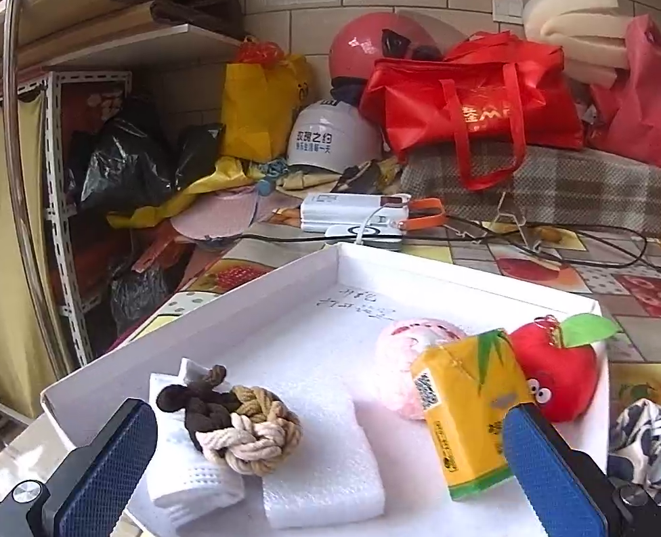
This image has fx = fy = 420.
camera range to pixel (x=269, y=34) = 99.3 cm
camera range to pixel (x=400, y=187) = 75.4 cm
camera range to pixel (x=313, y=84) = 96.9 cm
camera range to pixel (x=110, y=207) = 85.1 cm
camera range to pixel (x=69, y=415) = 18.3 cm
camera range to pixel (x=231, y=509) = 15.9 cm
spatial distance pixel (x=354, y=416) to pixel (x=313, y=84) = 94.1 cm
